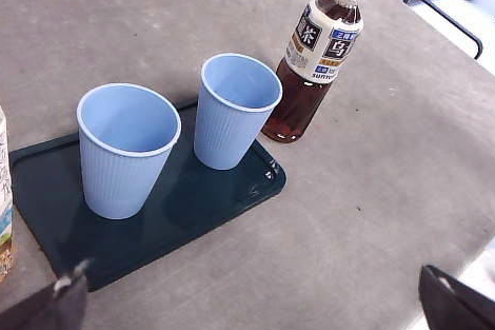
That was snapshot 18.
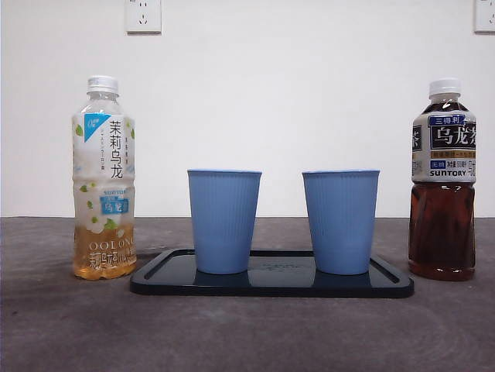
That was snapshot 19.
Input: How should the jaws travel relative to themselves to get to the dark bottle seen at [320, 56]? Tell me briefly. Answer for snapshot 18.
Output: 6.9 cm right, 0.4 cm up and 40.8 cm forward, relative to the hand.
